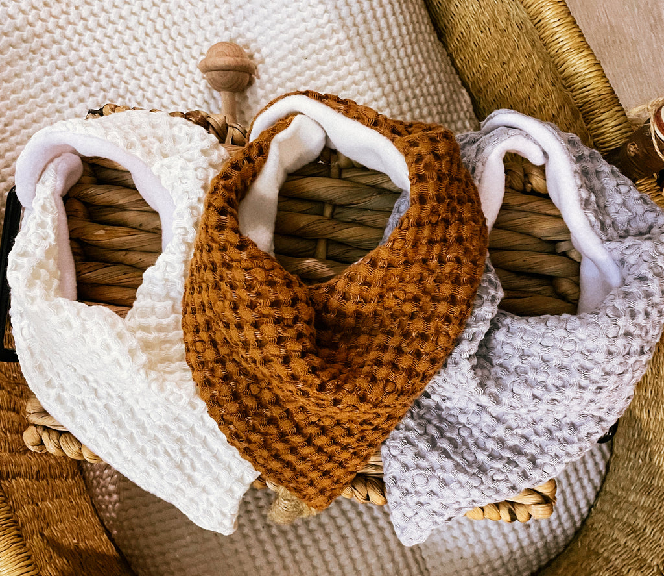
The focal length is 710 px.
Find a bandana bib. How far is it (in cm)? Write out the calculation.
Position in the image: (140, 347)
Edge pixels: (83, 120), (196, 523)
Span in the image = √((196 - 83)² + (523 - 120)²) = 419 px
Actual span ≈ 23.4 cm
Distance from the camera = focal length × actual span / span in the image = 710 × 23.4 / 419 = 39.7 cm
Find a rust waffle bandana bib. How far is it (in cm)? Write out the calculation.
Position in the image: (338, 325)
Edge pixels: (275, 482), (382, 115)
Span in the image = √((382 - 275)² + (482 - 115)²) = 382 px
Actual span ≈ 19.3 cm
Distance from the camera = focal length × actual span / span in the image = 710 × 19.3 / 382 = 35.9 cm
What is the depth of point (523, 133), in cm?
39.9
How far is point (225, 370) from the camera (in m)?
0.37
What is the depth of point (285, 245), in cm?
40.5
